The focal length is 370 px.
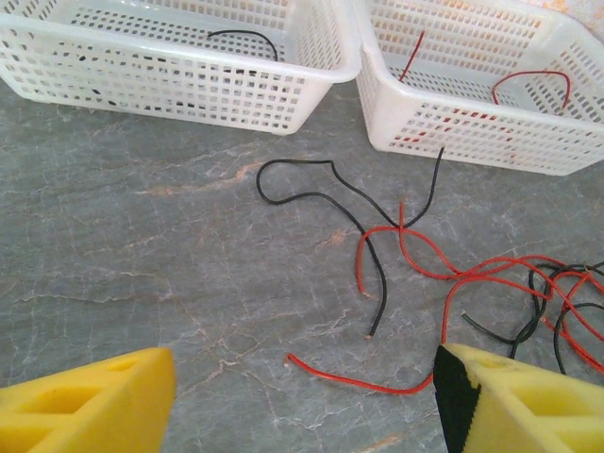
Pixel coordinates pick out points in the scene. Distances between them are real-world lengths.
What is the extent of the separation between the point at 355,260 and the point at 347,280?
0.078 ft

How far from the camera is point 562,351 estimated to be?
0.334 m

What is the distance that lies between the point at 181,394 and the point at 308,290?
0.404ft

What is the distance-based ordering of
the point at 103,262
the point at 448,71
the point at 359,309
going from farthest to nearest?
the point at 448,71
the point at 359,309
the point at 103,262

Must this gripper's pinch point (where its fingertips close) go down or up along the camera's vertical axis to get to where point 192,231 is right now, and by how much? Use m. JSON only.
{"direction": "up", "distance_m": 0.031}

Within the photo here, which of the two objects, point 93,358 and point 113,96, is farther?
point 113,96

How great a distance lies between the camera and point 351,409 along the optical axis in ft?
0.873

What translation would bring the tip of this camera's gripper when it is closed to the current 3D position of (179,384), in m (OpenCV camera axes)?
(-0.081, 0.072, 0.156)

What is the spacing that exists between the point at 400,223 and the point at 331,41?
7.64 inches

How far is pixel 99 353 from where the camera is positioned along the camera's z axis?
0.818 ft

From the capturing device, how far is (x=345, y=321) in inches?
11.91

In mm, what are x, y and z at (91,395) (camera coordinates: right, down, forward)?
(-39, 32, 70)

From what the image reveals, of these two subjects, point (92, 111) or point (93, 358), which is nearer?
point (93, 358)

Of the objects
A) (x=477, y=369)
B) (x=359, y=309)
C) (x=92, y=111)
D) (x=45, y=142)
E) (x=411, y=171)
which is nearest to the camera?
(x=477, y=369)

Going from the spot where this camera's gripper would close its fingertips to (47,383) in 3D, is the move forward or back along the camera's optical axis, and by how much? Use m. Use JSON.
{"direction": "back", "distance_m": 0.021}

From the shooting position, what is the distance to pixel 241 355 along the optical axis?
10.61 inches

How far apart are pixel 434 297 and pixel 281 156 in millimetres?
205

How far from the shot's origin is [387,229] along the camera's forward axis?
36.6cm

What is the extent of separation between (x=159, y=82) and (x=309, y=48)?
7.54 inches

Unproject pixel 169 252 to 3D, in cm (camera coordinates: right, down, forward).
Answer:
(-10.4, 2.0, 30.2)

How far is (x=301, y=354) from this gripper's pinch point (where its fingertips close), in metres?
0.196

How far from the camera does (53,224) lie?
293 mm

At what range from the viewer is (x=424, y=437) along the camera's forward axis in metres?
0.266

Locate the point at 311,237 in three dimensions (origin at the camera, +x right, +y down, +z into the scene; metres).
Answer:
(0.013, 0.009, 0.341)

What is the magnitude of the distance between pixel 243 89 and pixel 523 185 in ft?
1.178

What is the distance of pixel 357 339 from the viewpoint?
0.973ft

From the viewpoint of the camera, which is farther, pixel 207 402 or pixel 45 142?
pixel 45 142
